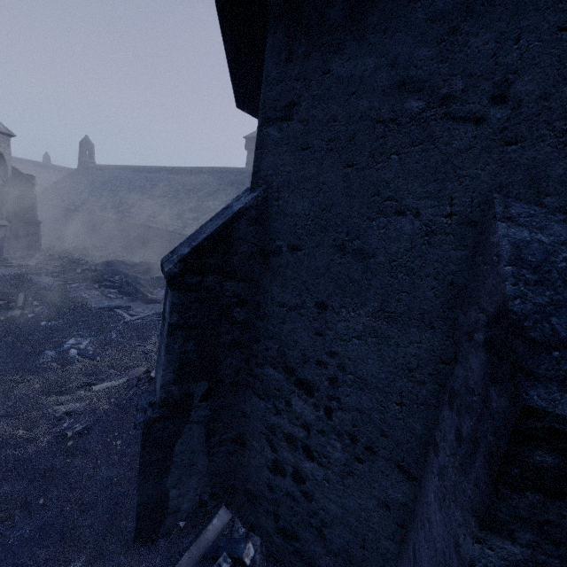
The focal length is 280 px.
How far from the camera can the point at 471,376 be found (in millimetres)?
2020

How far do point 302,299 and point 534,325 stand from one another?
2.05 meters

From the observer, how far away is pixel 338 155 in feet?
9.35

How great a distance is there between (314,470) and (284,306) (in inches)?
78.0

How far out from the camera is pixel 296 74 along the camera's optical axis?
3035 millimetres

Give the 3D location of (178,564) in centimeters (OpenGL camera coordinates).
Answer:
(-130, -349, -351)

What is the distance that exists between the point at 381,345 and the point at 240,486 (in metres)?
3.18

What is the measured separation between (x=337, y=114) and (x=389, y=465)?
355 centimetres

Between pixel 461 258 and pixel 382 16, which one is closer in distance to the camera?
pixel 461 258

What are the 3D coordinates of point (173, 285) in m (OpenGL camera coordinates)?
(-1.19, -0.02, -3.07)

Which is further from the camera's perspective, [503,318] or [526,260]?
[526,260]

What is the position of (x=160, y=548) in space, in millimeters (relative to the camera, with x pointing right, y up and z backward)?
(-1626, -3517, -3758)

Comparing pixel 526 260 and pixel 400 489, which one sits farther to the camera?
pixel 400 489

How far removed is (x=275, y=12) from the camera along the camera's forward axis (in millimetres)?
3113

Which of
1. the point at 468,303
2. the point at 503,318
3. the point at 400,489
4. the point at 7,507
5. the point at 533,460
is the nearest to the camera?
the point at 533,460

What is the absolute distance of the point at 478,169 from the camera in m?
2.22

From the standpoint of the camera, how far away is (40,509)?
4.23m

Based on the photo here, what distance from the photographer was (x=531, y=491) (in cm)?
148

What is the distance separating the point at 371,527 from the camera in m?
3.02

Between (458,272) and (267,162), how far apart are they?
2348 millimetres

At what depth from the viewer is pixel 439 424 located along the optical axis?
2.44 m

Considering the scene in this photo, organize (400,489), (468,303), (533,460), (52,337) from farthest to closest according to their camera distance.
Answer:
(52,337) > (400,489) > (468,303) > (533,460)

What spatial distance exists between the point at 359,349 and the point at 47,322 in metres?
12.0
